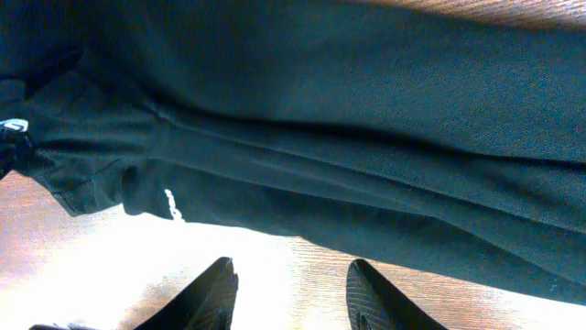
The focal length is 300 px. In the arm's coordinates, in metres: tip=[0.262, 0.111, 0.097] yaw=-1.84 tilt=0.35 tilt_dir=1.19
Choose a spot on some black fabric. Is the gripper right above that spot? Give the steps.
Black fabric: at (363, 127)
Spot straight below the gripper: (337, 181)
Gap right in the picture ~ 0.009 m
Gap up in the picture ~ 0.027 m
Picture right, in the arm's axes = (cos(yaw), sin(yaw)) = (cos(-1.84), sin(-1.84)) = (-0.266, -0.964)
Picture up, in the arm's axes = (-sin(yaw), cos(yaw)) = (0.964, -0.266)
Move = gap right * picture right + gap up * picture up = 0.009 * (-0.266, -0.964) + 0.027 * (0.964, -0.266) = (0.024, -0.016) m
Goal = tip + move = (0.262, 0.111) + (0.024, -0.016) = (0.286, 0.095) m
Length of the move = sqrt(0.024**2 + (-0.016)**2) = 0.029 m
Lined up (within 0.02 m)? 0.029 >= 0.02, so no
